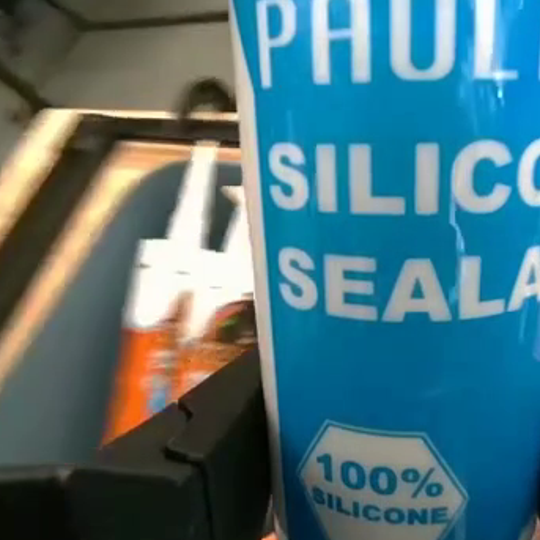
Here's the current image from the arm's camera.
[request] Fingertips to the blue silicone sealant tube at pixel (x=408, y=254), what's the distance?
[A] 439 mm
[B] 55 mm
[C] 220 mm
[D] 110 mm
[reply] B
